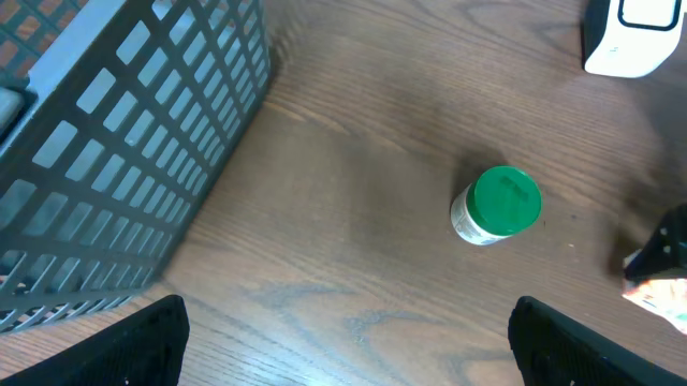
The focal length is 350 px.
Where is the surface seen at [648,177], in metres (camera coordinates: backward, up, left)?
(-0.429, 0.020, -0.377)

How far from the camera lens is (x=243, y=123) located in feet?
1.334

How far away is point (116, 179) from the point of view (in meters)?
0.233

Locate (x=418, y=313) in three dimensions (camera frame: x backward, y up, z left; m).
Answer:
(-0.380, -0.132, -0.078)

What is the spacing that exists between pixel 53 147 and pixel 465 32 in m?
0.491

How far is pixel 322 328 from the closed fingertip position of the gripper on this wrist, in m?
0.302

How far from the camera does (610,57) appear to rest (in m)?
0.443

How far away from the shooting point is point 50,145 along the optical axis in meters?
0.181

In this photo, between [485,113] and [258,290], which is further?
[485,113]

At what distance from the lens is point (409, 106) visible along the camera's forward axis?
1.491 feet

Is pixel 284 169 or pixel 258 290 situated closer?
pixel 258 290

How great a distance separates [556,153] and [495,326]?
229 millimetres

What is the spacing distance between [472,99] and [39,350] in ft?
1.895

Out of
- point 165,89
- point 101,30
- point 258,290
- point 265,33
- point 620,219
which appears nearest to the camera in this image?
point 101,30

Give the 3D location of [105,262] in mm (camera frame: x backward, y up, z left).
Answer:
(-264, -53, 184)

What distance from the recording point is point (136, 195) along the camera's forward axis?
26.5 cm

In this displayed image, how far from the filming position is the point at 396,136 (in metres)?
0.442

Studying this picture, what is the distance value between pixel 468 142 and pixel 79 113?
15.48 inches

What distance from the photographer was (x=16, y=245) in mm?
181

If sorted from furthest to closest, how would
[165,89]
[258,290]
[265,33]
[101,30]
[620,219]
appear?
[620,219]
[258,290]
[265,33]
[165,89]
[101,30]

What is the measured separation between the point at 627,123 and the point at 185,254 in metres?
0.576

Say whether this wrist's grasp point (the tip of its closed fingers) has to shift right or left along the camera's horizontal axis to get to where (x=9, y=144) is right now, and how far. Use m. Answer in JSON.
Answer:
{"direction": "left", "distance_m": 0.147}

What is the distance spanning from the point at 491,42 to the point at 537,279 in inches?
12.77

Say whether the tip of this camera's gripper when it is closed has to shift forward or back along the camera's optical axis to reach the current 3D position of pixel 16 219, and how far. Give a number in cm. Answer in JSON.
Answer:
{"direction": "forward", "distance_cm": 7.8}

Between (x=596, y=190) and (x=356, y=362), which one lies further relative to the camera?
(x=596, y=190)

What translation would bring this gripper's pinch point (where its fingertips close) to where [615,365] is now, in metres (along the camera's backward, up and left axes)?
(0.036, 0.004, -0.047)

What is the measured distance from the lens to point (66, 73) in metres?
0.157
